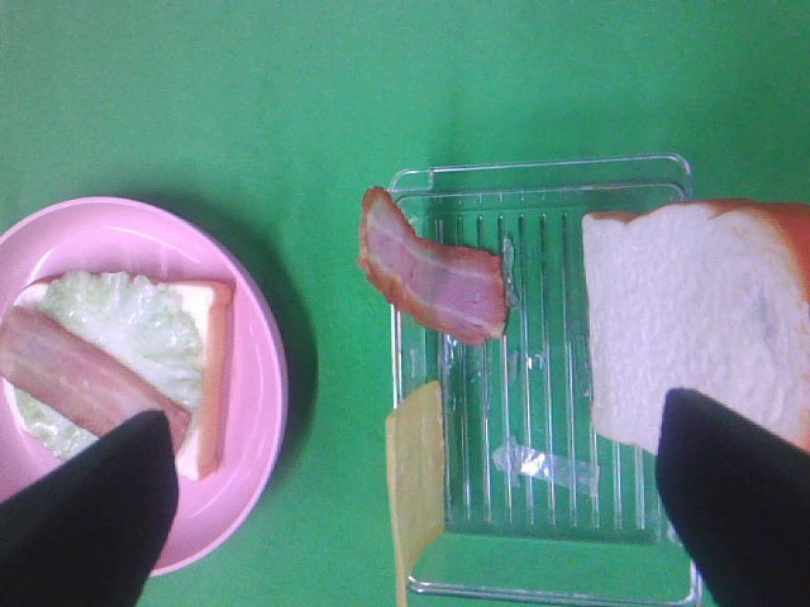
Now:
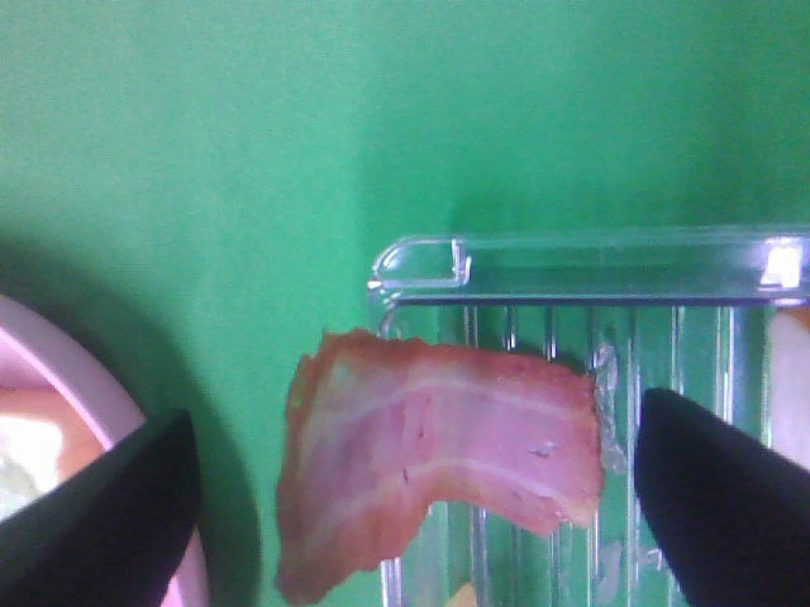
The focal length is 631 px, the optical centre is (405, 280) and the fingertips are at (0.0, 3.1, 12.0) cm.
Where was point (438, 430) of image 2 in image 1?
[421, 283]
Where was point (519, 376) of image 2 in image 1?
[463, 258]
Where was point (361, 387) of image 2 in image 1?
[388, 219]
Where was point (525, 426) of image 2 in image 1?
[466, 286]
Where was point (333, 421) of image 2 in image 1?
[376, 224]
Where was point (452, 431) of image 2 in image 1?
[428, 287]
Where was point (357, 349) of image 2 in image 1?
[386, 197]
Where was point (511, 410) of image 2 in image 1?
[459, 278]
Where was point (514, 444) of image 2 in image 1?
[460, 297]
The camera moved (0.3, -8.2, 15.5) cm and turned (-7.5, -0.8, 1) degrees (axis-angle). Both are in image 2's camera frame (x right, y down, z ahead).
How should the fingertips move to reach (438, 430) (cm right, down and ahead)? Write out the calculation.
Same point in image 1: (421, 283)
Lens distortion: small
Without the rotation = (421, 283) rotated by (7.5, 0.8, -1) degrees = (429, 200)
Disparity in y = 200 - 430 = -230 px
Pixels from centre = 200 - 280 = -80 px
Depth = (focal length * move down - pixels from centre * move ahead) / disparity = (631 * (-8.2) - (-80) * 15.5) / (-230) = (-5174.2 - (-1240)) / (-230) = -3934.2 / (-230) = 17.1 cm
Right of the camera = (x - centre x) * depth / focal length = (438 - 405) * 17.1 / 631 = 0.9 cm
Down from the camera = (y - centre y) * depth / focal length = (430 - 280) * 17.1 / 631 = 4.1 cm
From the fingertips = (right, down, depth) - fingertips = (0.9, 4.1, 17.1) - (0.0, 3.1, 12.0) = (0.9, 1.0, 5.1) cm
Would the fingertips close on that exact spot? no
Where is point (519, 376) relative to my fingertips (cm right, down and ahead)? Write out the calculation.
Same point in image 1: (463, 258)
Lens distortion: small
Without the rotation = (463, 258) rotated by (7.5, 0.8, -1) degrees = (472, 173)
Disparity in y = 173 - 376 = -203 px
Pixels from centre = 173 - 280 = -107 px
Depth = (focal length * move down - pixels from centre * move ahead) / disparity = (631 * (-8.2) - (-107) * 15.5) / (-203) = (-5174.2 - (-1658.5)) / (-203) = -3515.7 / (-203) = 17.3 cm
Right of the camera = (x - centre x) * depth / focal length = (519 - 405) * 17.3 / 631 = 3.1 cm
Down from the camera = (y - centre y) * depth / focal length = (376 - 280) * 17.3 / 631 = 2.6 cm
From the fingertips = (right, down, depth) - fingertips = (3.1, 2.6, 17.3) - (0.0, 3.1, 12.0) = (3.1, -0.5, 5.3) cm
Would the fingertips close on that exact spot? no
